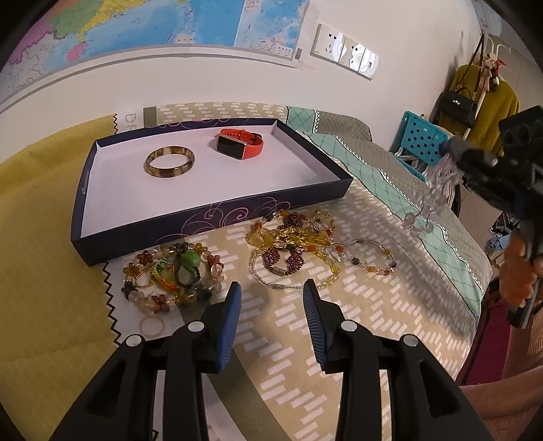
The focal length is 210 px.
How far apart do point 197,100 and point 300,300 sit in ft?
1.21

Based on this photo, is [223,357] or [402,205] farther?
[402,205]

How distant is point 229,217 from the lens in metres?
0.18

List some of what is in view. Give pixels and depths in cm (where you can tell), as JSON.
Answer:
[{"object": "bangle", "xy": [169, 162]}, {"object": "patterned cloth", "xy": [373, 307], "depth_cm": 15.7}, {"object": "orange watch", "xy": [240, 143], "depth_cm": 25.6}, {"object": "tray", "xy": [208, 221], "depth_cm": 16.8}, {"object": "clear bead strand", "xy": [428, 200]}]

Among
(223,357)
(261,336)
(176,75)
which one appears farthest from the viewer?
(176,75)

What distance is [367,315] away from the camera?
15.0 cm

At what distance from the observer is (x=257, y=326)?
12.8cm

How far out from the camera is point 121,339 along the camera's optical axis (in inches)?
3.69

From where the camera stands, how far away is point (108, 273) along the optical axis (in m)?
0.12

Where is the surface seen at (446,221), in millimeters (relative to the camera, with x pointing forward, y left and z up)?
(318, -354, 6)

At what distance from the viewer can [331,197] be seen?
251 mm

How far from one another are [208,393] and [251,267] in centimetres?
10.0

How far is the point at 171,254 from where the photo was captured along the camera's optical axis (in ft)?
0.48

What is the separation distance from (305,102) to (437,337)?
0.52 m

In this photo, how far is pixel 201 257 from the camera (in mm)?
151

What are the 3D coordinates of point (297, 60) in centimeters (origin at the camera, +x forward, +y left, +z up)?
(36.1, -5.6, 34.9)

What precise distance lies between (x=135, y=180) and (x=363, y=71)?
614 mm

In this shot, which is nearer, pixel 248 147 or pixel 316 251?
pixel 316 251
